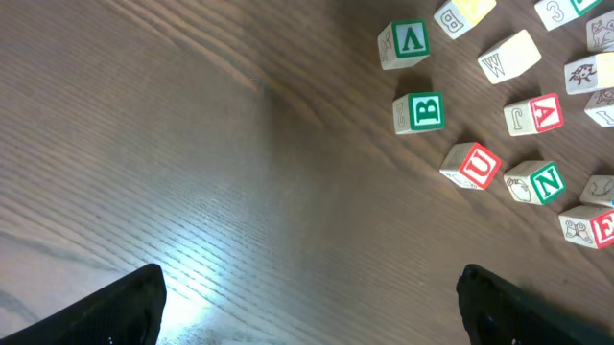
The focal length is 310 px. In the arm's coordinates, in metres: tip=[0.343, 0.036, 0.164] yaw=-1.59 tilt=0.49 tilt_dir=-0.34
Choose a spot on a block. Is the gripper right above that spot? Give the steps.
Block: pixel (470, 167)
Where the gripper would land: (273, 213)
Gap right in the image ≈ 0.160 m
Gap up in the image ≈ 0.040 m
Image right, in the arm's axes = (cos(yaw), sin(yaw)) = (cos(-1.59), sin(-1.59)) = (-0.019, -1.000)
Image up, in the arm's axes = (-sin(yaw), cos(yaw)) = (1.000, -0.019)
Move = gap right * image right + gap up * image up = 0.160 * (-0.019, -1.000) + 0.040 * (1.000, -0.019) = (0.037, -0.161) m
New position = tip + move = (0.343, 0.036) + (0.037, -0.161) = (0.380, -0.125) m
Distance to move = sqrt(0.037^2 + (-0.161)^2) = 0.165 m
Lined up (within 0.02 m)? 0.165 >= 0.02, so no
